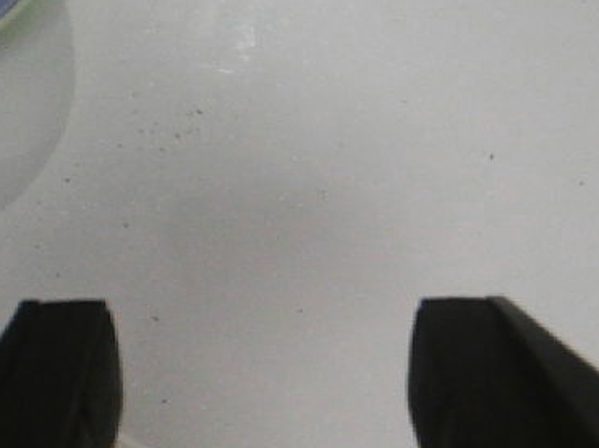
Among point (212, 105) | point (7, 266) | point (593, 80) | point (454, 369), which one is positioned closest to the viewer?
point (454, 369)

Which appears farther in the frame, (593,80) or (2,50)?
(593,80)

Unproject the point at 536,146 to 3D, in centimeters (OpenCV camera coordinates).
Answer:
(9.5, -3.2, 32.8)

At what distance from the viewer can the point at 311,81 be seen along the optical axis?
319 millimetres

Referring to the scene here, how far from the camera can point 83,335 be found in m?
0.100

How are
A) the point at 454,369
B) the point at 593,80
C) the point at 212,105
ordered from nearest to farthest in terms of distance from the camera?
the point at 454,369, the point at 212,105, the point at 593,80

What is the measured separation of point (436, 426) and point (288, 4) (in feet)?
0.817

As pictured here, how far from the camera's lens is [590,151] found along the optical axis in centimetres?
33.0

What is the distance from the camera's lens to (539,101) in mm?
331

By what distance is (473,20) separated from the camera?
333 millimetres

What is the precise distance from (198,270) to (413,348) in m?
0.195

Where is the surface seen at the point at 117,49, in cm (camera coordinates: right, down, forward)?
(-7.3, -7.0, 31.0)

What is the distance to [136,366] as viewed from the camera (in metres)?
0.293

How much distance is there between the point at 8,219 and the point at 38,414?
0.223 metres

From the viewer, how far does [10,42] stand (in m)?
0.305

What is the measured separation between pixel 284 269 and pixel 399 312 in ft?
0.151

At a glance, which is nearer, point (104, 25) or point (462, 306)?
point (462, 306)

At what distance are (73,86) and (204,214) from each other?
2.86 inches

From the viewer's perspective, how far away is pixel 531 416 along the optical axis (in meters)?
0.093

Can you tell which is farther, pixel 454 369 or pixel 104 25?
pixel 104 25

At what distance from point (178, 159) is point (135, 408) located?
9.3 centimetres

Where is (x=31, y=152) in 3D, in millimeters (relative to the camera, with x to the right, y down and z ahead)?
(-103, -27, 299)

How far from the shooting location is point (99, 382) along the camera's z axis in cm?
10.2
